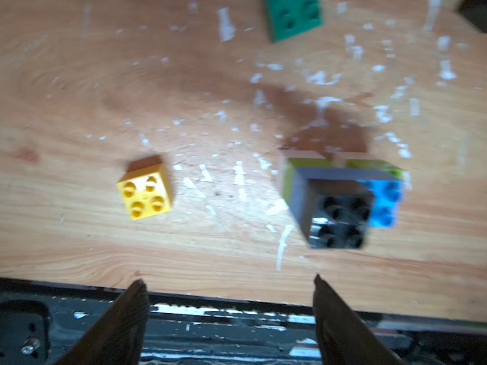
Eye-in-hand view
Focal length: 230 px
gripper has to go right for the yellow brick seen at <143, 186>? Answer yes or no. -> no
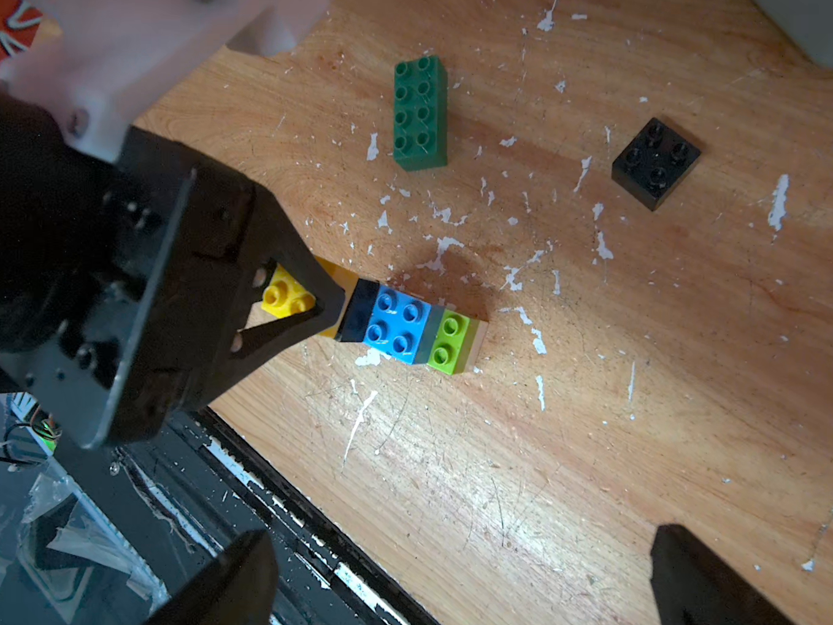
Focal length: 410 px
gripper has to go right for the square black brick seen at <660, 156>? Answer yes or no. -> yes
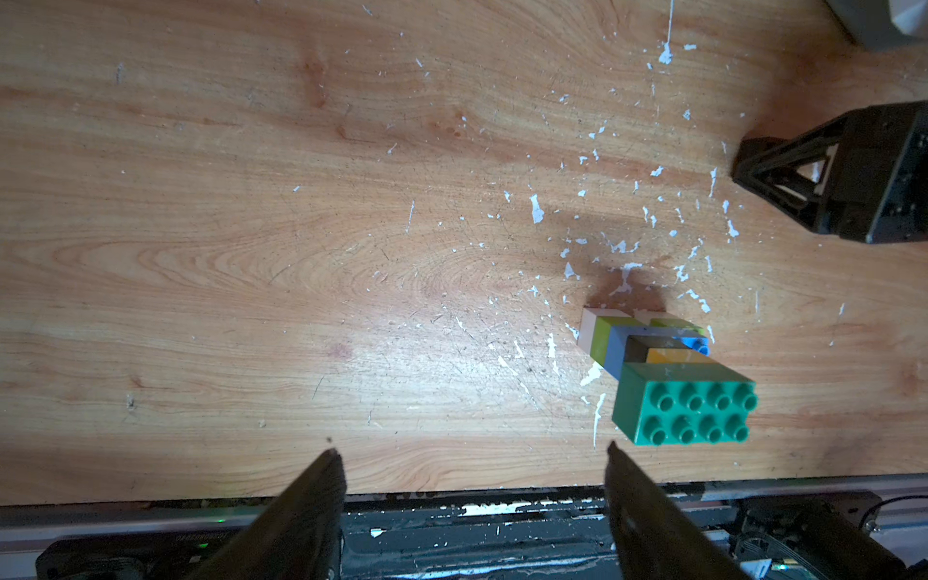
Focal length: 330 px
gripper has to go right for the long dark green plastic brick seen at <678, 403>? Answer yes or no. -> yes
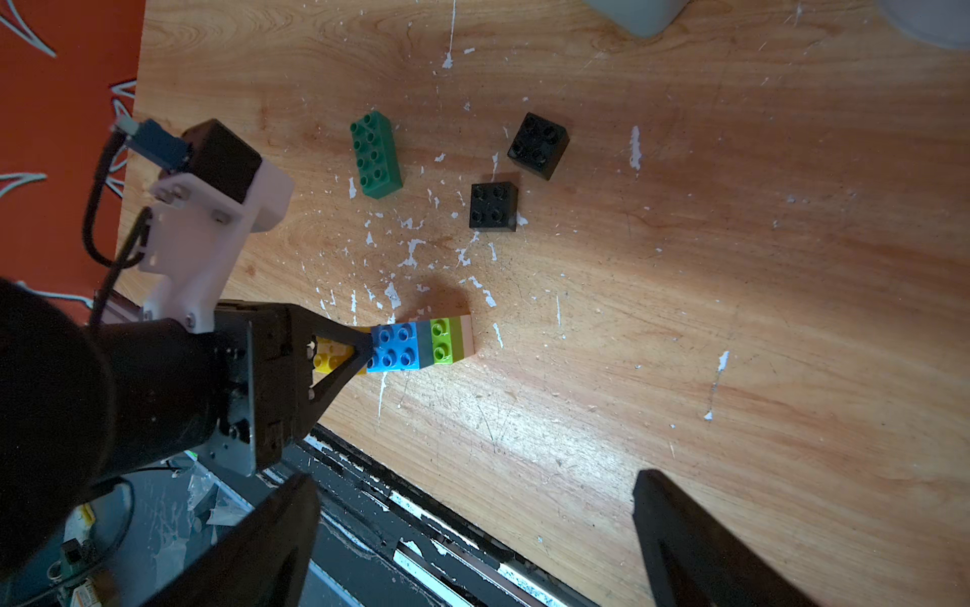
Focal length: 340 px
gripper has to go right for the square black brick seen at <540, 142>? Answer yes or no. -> yes
